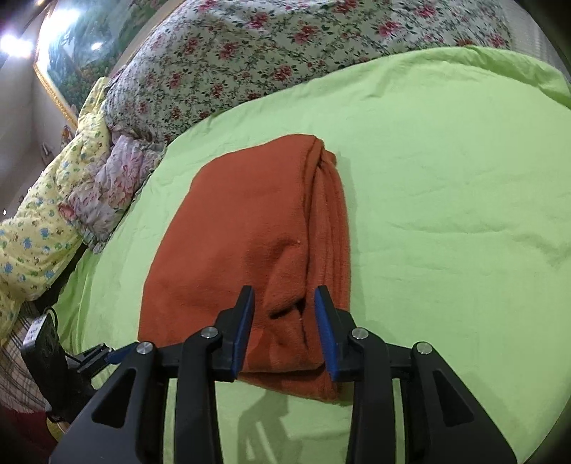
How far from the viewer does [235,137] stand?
0.422 m

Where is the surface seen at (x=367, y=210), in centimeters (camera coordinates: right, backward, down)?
(7.7, -19.1, -2.6)

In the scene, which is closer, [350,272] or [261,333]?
[261,333]

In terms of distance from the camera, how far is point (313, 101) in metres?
0.362

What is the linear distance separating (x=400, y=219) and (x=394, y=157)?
8.3 cm

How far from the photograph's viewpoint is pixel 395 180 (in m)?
0.190

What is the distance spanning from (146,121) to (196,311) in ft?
2.284

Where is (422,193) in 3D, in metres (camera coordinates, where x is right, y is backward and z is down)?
(0.125, -0.166, -0.040)

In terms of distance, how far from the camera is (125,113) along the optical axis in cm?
52.1

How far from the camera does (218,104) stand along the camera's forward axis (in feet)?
1.585

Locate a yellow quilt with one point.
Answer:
(43, 221)

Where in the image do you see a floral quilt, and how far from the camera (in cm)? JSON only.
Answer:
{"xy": [285, 54], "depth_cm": 33.9}

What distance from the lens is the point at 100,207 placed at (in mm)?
521

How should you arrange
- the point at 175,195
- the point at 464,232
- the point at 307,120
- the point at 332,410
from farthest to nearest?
the point at 175,195 → the point at 307,120 → the point at 464,232 → the point at 332,410

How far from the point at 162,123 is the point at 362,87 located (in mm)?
575

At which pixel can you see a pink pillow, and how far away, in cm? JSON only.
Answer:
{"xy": [107, 192], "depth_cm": 53.0}

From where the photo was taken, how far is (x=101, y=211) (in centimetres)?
52.5

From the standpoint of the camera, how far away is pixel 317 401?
11.3cm

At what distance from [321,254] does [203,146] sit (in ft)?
1.527

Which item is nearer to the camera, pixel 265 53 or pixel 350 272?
pixel 350 272
